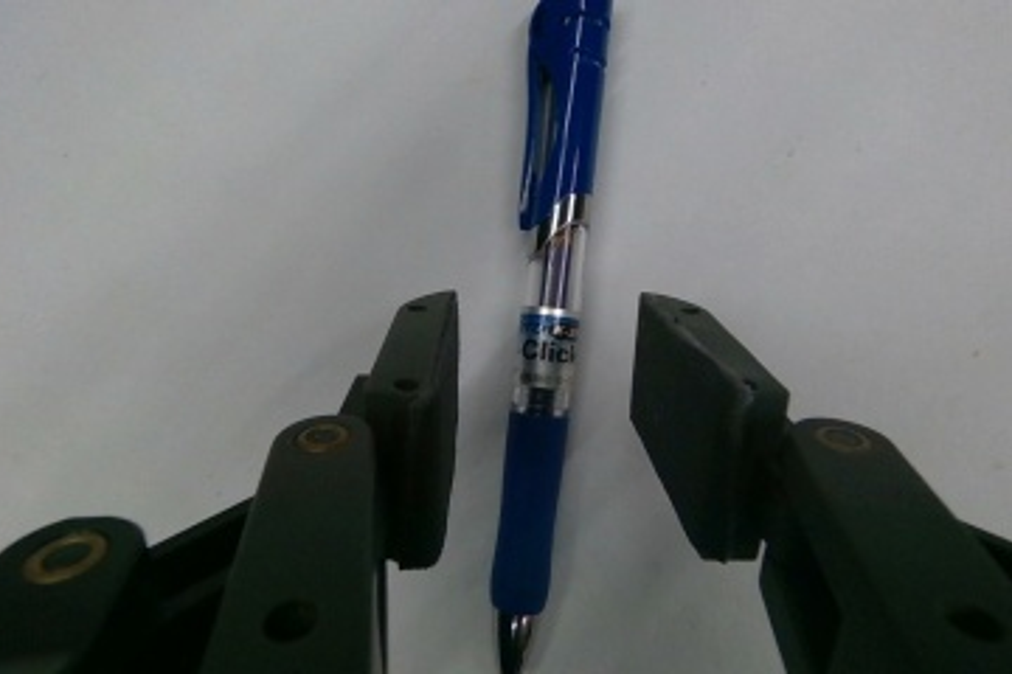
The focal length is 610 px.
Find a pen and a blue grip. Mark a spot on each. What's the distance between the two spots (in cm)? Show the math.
Pen: pixel (566, 51), depth ~ 11.8 cm
Blue grip: pixel (538, 433), depth ~ 11.7 cm
Gap across the image ~ 7.4 cm
Depth gap = 11.8 - 11.7 = 0.1 cm
Distance = sqrt(gap across the image**2 + depth gap**2) = sqrt(7.4**2 + 0.1**2) = 7.4 cm
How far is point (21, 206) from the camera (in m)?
0.135
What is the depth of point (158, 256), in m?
0.133
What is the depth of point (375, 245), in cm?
13.0
